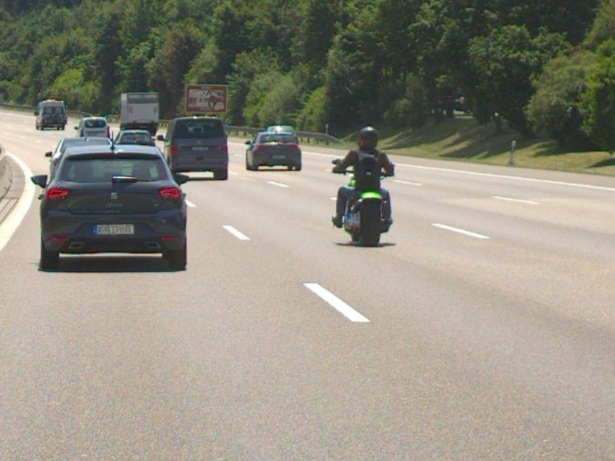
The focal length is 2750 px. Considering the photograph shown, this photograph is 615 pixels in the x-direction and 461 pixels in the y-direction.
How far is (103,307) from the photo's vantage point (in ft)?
79.2

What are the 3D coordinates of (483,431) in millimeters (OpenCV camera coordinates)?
(910, 1036, 14372)

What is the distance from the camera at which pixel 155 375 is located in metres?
17.3

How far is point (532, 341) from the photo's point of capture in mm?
20517

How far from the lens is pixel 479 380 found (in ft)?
56.4

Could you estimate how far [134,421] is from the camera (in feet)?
47.8

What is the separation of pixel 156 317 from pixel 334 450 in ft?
31.2

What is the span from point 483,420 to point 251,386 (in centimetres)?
223

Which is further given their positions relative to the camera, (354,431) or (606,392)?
(606,392)

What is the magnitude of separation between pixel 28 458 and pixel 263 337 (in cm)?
786

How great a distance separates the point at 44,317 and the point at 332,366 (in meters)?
5.52

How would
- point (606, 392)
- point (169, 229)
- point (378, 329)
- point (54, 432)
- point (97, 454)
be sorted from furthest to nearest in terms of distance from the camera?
point (169, 229), point (378, 329), point (606, 392), point (54, 432), point (97, 454)

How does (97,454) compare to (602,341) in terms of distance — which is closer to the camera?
(97,454)

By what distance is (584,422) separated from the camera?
14.9m

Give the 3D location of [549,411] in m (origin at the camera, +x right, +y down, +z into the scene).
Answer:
(1.33, 0.99, 15.30)

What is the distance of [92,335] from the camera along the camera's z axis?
820 inches

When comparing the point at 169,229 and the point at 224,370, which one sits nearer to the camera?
the point at 224,370

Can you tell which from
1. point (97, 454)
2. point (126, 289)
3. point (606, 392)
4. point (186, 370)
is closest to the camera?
point (97, 454)

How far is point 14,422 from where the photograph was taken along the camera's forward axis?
14509 millimetres

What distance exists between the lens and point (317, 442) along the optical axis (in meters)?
13.7

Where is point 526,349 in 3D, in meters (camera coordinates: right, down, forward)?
(1.54, 0.83, 19.56)

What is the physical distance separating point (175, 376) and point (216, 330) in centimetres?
388

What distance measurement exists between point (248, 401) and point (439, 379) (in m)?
1.82
